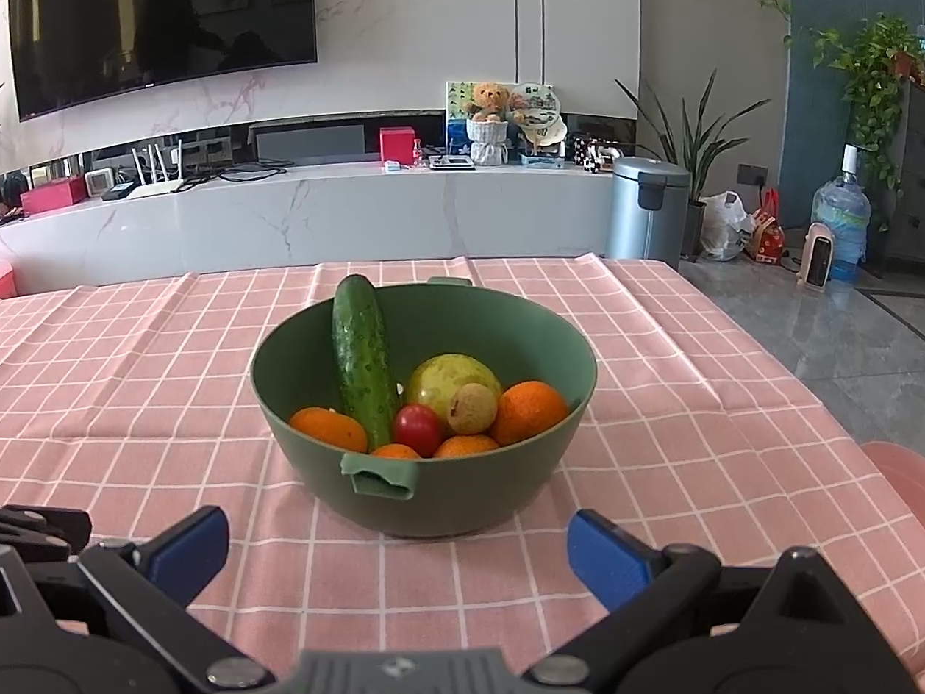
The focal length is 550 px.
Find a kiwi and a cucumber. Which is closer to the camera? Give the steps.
Kiwi: at (473, 408), depth ≈ 28.8 cm
Cucumber: at (362, 359), depth ≈ 32.7 cm
Depths: 28.8 < 32.7
Closer: kiwi
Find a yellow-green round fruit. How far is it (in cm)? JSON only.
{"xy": [445, 377], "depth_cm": 31.7}
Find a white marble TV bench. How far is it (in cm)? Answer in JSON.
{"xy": [298, 212], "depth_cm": 170.1}
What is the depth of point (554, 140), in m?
1.755
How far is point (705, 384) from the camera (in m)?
0.410
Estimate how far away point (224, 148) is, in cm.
177.7
